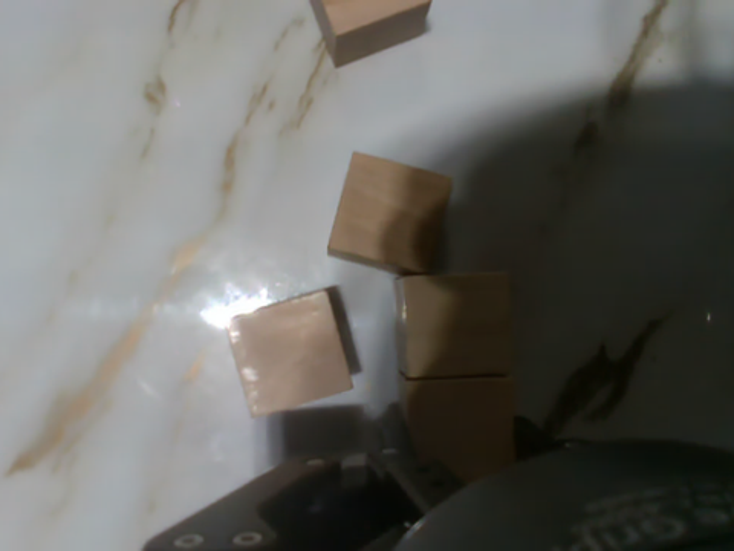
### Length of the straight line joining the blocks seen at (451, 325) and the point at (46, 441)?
Looks like 5 inches.

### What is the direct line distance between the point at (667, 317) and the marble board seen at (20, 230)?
Around 8 inches, point to point.

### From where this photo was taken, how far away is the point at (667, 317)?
It's roughly 9 inches from the lens.

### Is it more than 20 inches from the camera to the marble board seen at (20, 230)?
Nope

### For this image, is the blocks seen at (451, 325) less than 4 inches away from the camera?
Nope

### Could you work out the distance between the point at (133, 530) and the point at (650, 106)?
Around 9 inches.

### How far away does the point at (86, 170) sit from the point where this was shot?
9 inches or so.

